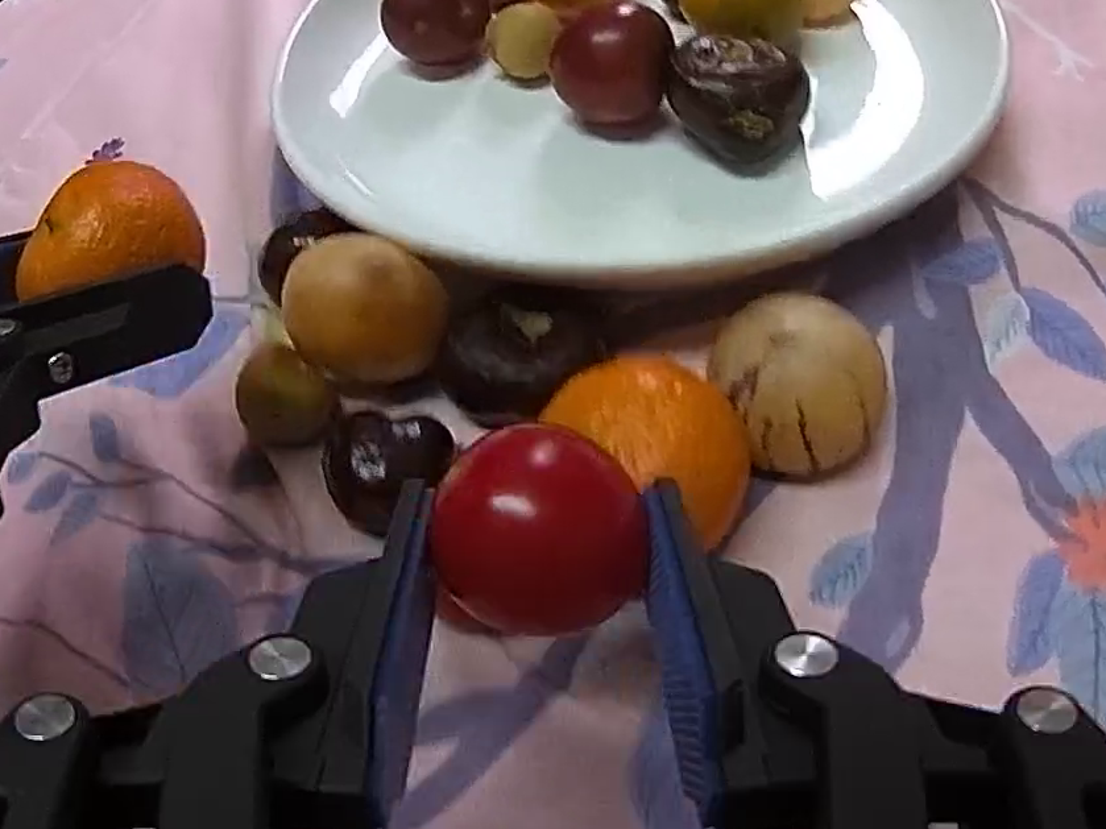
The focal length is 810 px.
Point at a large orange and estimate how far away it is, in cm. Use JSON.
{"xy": [647, 411], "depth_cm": 15.8}
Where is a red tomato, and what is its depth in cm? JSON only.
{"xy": [538, 518], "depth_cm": 10.6}
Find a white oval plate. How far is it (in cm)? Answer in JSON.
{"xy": [472, 166], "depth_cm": 26.2}
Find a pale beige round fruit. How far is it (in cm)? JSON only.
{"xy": [802, 374], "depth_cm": 16.7}
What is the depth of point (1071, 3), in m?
0.272
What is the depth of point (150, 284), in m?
0.142
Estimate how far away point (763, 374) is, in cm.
17.0
